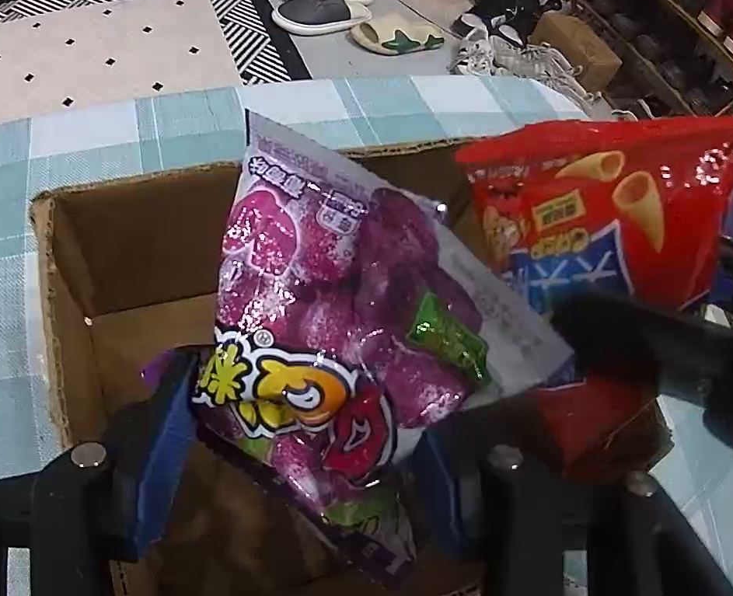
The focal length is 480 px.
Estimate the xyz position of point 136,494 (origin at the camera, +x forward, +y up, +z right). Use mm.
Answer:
(70, -35, -37)

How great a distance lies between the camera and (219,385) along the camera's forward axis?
106mm

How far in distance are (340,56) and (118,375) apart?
3.492 feet

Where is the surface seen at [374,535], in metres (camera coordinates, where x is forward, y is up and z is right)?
(0.107, -0.058, 0.004)

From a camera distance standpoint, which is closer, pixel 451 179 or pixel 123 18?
pixel 451 179

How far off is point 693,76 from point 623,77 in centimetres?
27.7

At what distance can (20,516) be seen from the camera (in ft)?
0.201

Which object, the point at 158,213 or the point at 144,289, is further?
the point at 144,289

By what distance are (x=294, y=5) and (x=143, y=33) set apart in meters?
0.401

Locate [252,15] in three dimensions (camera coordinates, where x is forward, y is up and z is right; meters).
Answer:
(1.062, 0.726, -0.280)

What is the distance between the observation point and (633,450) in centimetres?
16.5

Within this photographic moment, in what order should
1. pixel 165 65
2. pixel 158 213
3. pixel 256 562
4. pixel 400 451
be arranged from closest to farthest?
1. pixel 400 451
2. pixel 158 213
3. pixel 256 562
4. pixel 165 65

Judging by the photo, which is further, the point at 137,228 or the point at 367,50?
the point at 367,50

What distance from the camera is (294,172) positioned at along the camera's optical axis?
0.110 meters

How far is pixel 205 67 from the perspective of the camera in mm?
931

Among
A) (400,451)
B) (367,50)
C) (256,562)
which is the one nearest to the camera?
(400,451)

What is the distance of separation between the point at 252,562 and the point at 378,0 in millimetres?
1490

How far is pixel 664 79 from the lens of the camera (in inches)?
46.46

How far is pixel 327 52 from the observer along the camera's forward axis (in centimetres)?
105.8

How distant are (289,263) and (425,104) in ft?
1.001

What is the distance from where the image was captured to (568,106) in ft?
1.450

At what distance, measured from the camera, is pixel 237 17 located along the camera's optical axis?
1.047 meters

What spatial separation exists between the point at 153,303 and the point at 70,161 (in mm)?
126
